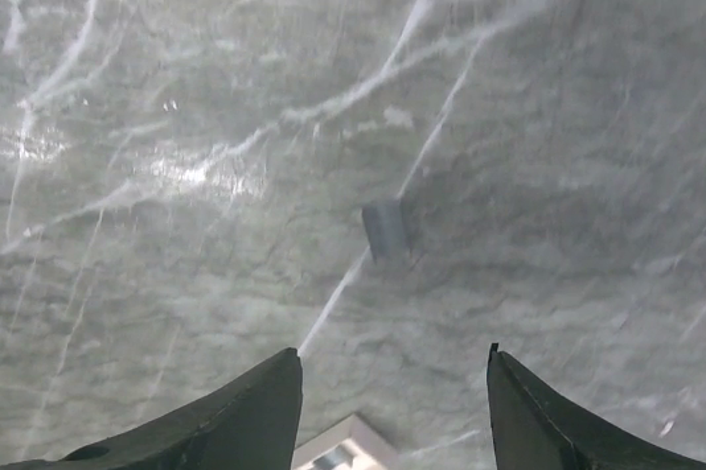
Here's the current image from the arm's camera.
Query: Are my finger tips less than 10cm off from the small white box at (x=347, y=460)?
Result: yes
